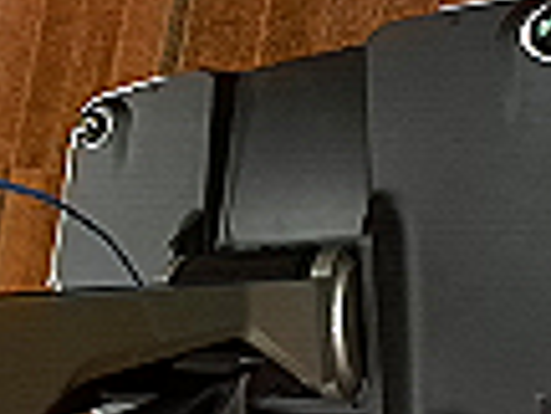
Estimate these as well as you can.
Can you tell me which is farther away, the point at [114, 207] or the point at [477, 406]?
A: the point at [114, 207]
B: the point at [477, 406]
A

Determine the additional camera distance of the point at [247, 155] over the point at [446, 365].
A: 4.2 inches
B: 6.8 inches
B

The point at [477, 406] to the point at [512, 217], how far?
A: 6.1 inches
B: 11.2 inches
A

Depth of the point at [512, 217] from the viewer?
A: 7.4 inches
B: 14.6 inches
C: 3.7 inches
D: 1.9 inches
B

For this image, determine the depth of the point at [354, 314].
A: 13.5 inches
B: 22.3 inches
A

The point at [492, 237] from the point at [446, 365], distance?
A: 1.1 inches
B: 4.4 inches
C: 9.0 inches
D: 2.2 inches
B

